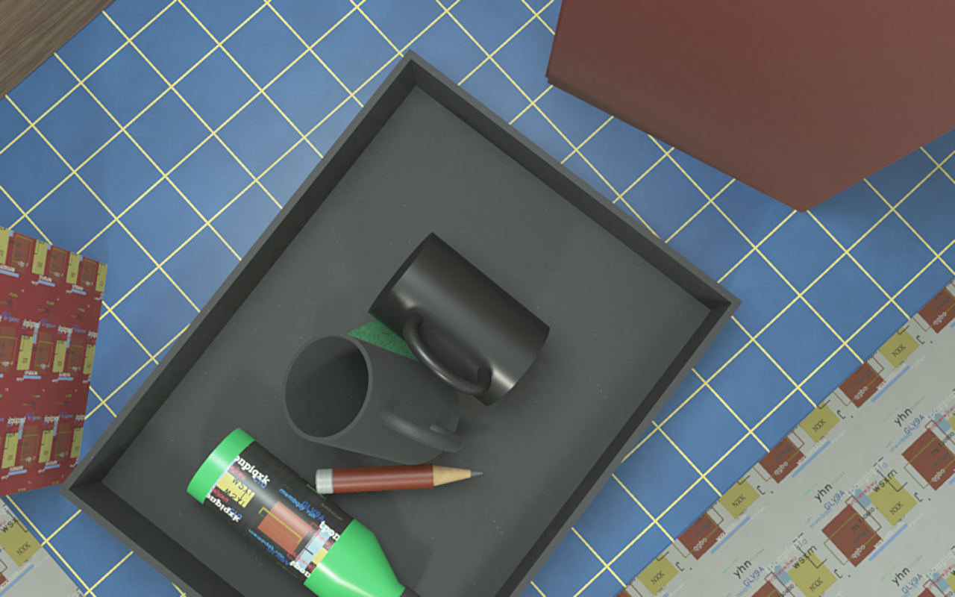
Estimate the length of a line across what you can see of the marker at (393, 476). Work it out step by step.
Actual size ≈ 12.0 cm
Edge pixels: (317, 481), (482, 472)
Apparent size = √((482 − 317)² + (481 − 472)²) = 165 px
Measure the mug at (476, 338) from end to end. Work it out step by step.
Actual size ≈ 11.1 cm
Edge pixels: (395, 273), (522, 375)
Apparent size = √((522 − 395)² + (375 − 273)²) = 163 px
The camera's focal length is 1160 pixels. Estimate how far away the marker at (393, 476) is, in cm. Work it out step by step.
Distance from the camera = focal length × actual size / apparent size = 1160 × 12.0 / 165 = 84.4 cm
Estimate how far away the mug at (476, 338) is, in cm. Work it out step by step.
Distance from the camera = focal length × actual size / apparent size = 1160 × 11.1 / 163 = 79.0 cm
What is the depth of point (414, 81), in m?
0.893
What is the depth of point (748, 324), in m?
0.895
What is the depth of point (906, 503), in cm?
164.1
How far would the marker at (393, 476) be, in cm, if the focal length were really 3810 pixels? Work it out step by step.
Distance from the camera = focal length × actual size / apparent size = 3810 × 12.0 / 165 = 277.1 cm
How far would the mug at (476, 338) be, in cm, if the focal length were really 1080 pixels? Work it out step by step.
Distance from the camera = focal length × actual size / apparent size = 1080 × 11.1 / 163 = 73.5 cm
